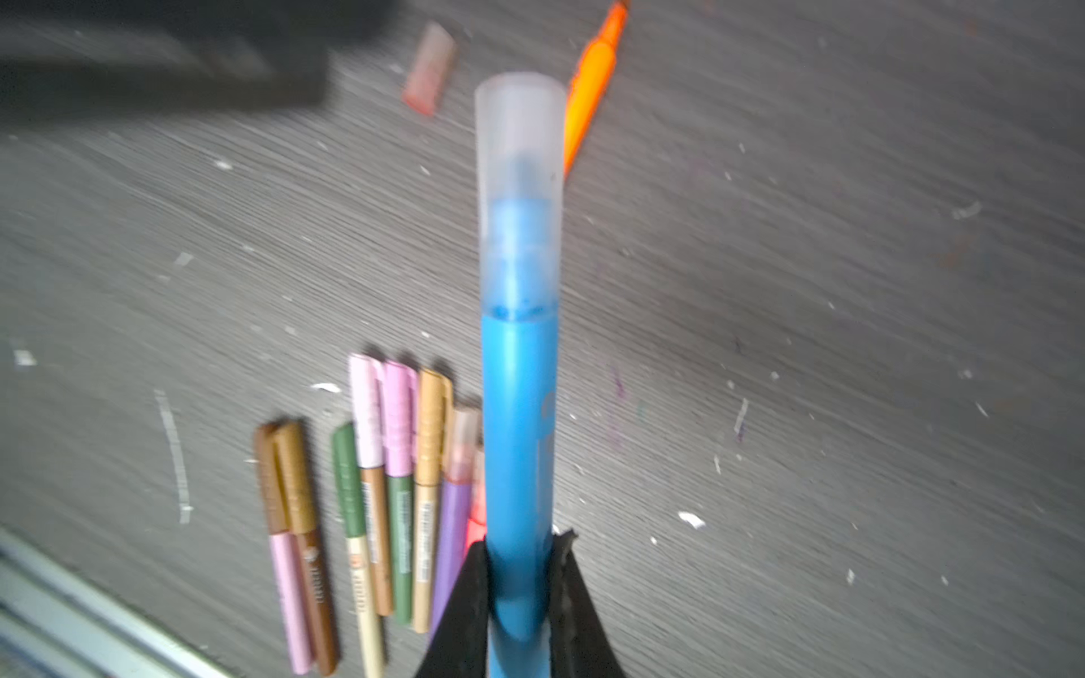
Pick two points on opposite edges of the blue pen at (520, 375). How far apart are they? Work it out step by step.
Physical span ≈ 1.3 cm
Endpoints: (483, 375), (556, 375)
Span in the image = 556 − 483 = 73 px
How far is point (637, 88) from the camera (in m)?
0.194
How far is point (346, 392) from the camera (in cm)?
21.9
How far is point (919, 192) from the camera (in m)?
0.182
